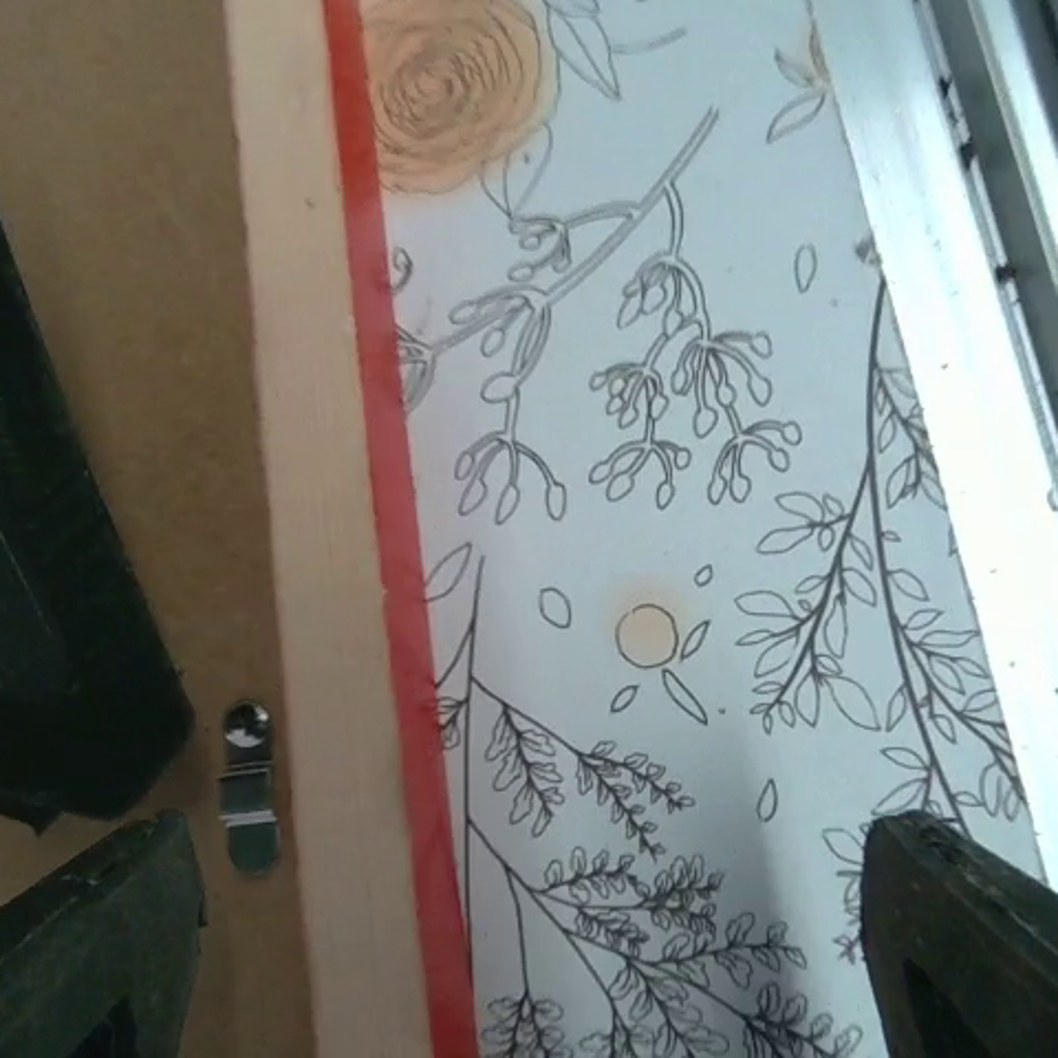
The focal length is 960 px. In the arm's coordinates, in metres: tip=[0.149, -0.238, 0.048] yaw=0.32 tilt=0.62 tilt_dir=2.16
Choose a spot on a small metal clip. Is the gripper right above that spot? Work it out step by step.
Small metal clip: at (247, 792)
Spot straight below the gripper: (583, 813)
Gap right in the image ≈ -0.045 m
Gap up in the image ≈ 0.004 m
Image right, in the arm's axes = (cos(yaw), sin(yaw)) = (cos(0.32), sin(0.32)) = (0.949, 0.315)
Image up, in the arm's axes = (-sin(yaw), cos(yaw)) = (-0.315, 0.949)
Move = gap right × image right + gap up × image up = -0.045 × (0.949, 0.315) + 0.004 × (-0.315, 0.949) = (-0.044, -0.010) m
Goal = tip + move = (0.149, -0.238) + (-0.044, -0.010) = (0.105, -0.248) m
Length of the move = √((-0.044)² + (-0.010)²) = 0.045 m
Lined up (within 0.02 m)? 0.045 ≥ 0.02, so no
